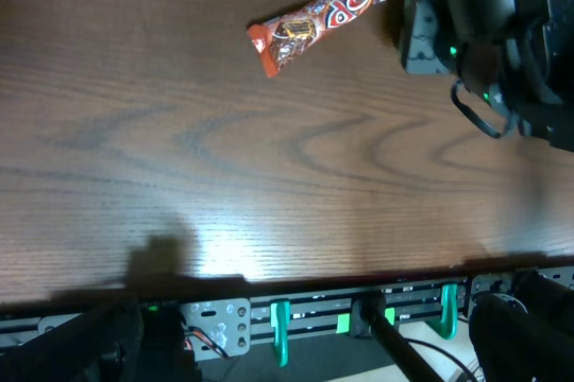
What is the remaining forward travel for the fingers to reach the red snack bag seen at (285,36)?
31.1 cm.

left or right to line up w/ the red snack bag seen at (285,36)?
The answer is left.

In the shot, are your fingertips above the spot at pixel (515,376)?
Yes.

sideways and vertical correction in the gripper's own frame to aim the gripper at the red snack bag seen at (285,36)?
It's 2.0 cm to the left and 6.0 cm up in the gripper's frame.

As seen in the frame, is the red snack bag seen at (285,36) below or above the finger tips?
In the frame, the red snack bag seen at (285,36) is above the finger tips.

